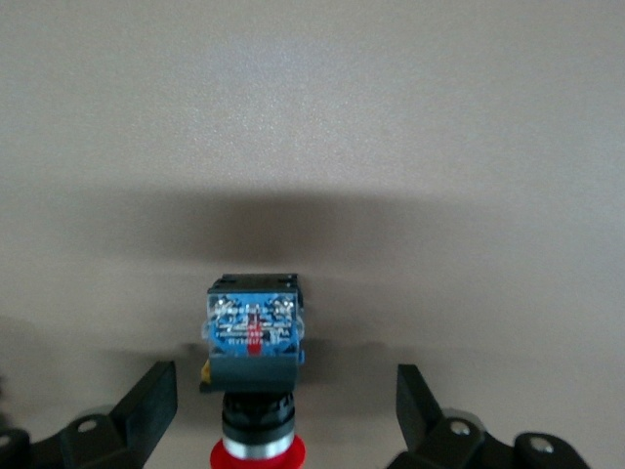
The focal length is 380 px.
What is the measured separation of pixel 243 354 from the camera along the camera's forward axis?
0.136 metres

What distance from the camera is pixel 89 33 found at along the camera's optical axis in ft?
0.468

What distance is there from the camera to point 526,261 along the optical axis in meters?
0.165

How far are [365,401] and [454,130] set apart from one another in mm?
125

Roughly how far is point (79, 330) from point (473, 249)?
17.3 centimetres

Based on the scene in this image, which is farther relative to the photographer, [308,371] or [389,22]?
[308,371]

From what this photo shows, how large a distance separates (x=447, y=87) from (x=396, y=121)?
2.5cm

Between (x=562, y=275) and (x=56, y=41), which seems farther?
(x=562, y=275)

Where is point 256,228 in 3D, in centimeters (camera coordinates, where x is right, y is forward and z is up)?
(-2.4, 15.8, 0.3)

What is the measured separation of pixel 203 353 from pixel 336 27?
0.146 meters

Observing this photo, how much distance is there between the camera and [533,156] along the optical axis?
0.158 metres

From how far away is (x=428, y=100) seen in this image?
152 mm

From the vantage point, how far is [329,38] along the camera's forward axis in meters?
0.147

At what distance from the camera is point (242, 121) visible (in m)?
0.151

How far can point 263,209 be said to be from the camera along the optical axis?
15.6 centimetres

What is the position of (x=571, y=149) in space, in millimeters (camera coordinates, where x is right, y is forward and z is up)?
(108, 158, 37)

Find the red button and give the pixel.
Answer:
[258, 457]
